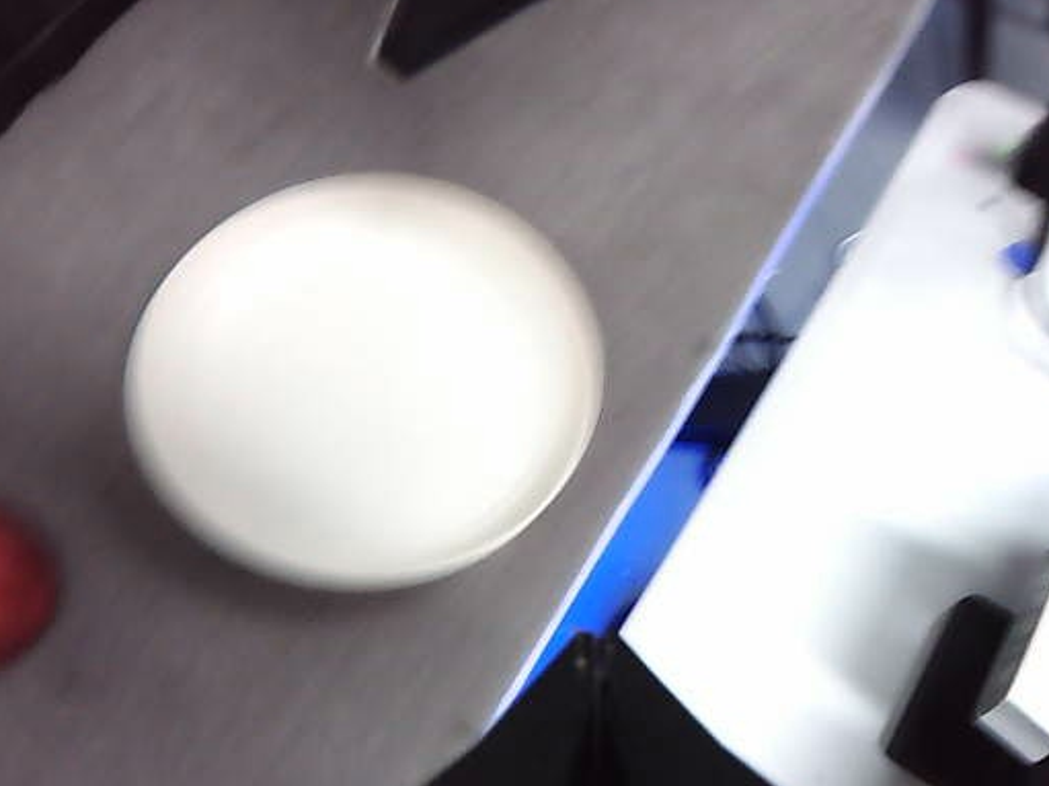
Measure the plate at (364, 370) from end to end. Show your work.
Physical size ≈ 20.8 cm
Endpoints: (206, 539), (523, 223)
Size in the image = sqrt((523 - 206)^2 + (539 - 223)^2) = 448 px
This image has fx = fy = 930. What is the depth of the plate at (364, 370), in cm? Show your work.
Depth = focal length * physical size / size in the image = 930 * 20.8 / 448 = 43.2 cm
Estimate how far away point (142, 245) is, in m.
0.445
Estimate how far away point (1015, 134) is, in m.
0.517
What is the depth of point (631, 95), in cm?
50.4
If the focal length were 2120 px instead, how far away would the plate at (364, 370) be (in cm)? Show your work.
Depth = focal length * physical size / size in the image = 2120 * 20.8 / 448 = 98.4 cm
